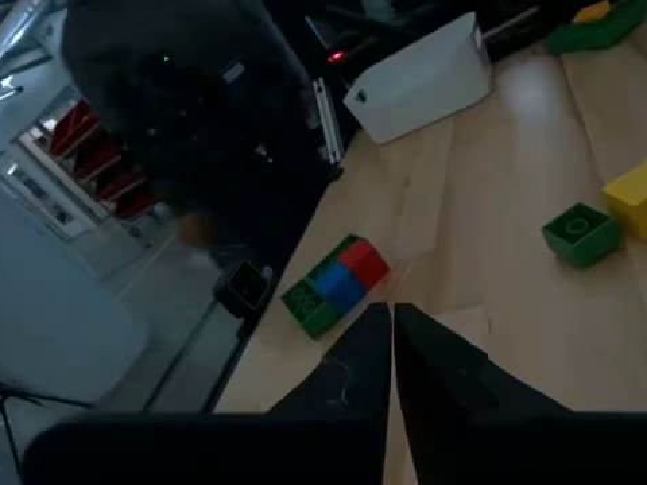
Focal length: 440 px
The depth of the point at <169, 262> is 297 cm.
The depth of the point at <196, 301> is 258 cm.
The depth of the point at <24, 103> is 321 cm.
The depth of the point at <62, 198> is 298 cm.
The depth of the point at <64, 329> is 218 cm.
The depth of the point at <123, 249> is 299 cm.
